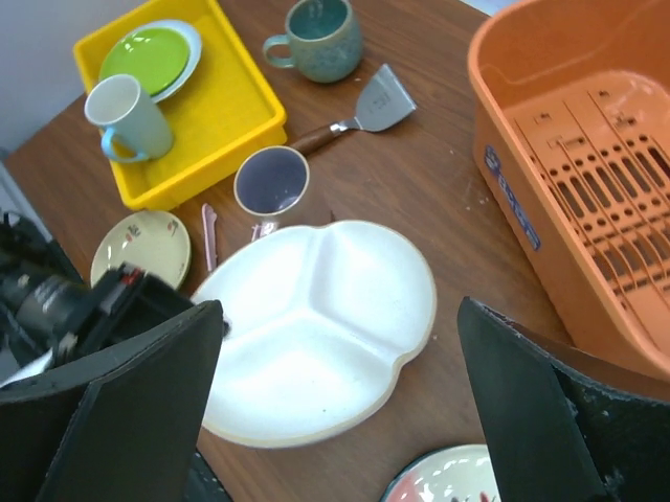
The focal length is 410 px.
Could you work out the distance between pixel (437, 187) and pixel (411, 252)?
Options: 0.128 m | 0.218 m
0.218 m

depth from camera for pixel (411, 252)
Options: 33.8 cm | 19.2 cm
33.8 cm

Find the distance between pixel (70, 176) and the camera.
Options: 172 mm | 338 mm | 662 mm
662 mm

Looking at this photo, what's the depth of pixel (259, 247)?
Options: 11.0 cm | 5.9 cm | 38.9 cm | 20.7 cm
38.9 cm

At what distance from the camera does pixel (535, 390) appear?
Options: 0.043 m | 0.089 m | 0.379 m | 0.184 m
0.089 m

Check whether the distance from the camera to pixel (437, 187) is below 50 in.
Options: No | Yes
Yes

